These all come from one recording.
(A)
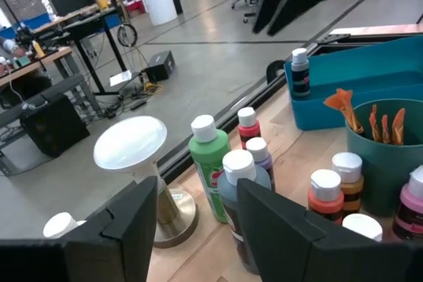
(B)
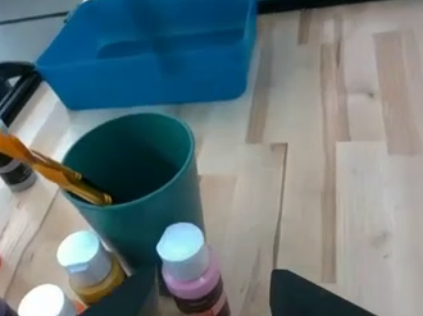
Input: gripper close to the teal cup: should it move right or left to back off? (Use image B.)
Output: Right
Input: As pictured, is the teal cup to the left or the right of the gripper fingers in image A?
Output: Right
